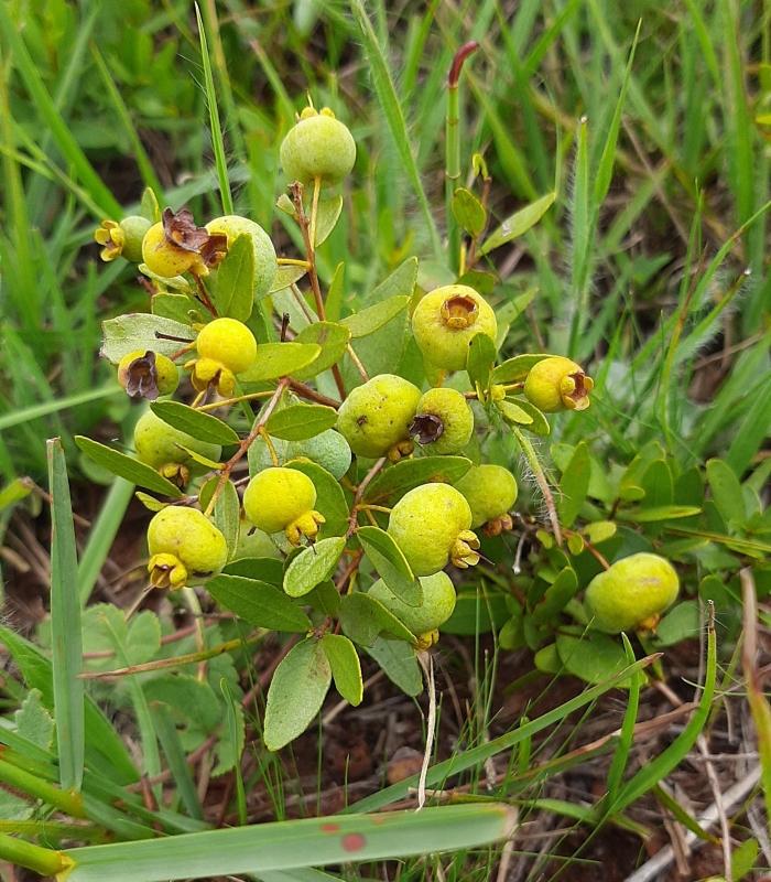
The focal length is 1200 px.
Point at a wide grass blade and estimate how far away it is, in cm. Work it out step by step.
Pixel: (64, 623)
Endpoints: (57, 438), (77, 788)
Apparent span = sqrt((77 - 57)**2 + (788 - 438)**2) = 351 px
True span ~ 8.6 cm
Distance = focal length * true span / apparent span = 1200 * 8.6 / 351 = 29.4 cm
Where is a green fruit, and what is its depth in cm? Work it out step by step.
Pixel: (434, 528)
Endpoints: (409, 492), (462, 567)
Apparent span = sqrt((462 - 409)**2 + (567 - 492)**2) = 92 px
True span ~ 2.0 cm
Distance = focal length * true span / apparent span = 1200 * 2.0 / 92 = 26.1 cm
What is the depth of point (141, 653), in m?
0.36
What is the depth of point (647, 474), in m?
0.34
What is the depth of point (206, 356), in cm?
26.0
